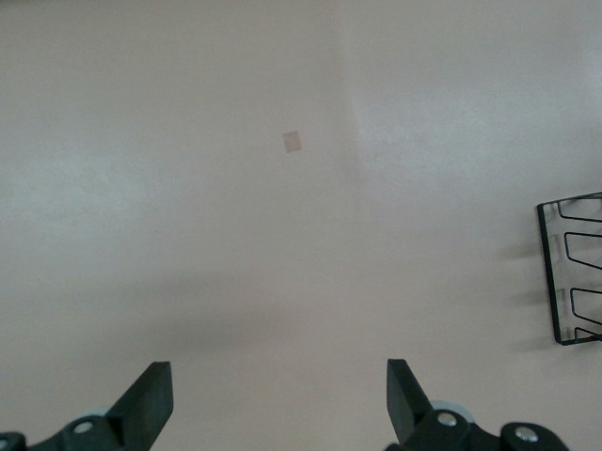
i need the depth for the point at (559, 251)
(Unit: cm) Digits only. 56.0
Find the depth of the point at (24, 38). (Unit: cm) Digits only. 54.1
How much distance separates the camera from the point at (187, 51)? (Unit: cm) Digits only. 54.1
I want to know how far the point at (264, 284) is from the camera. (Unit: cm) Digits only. 57.0
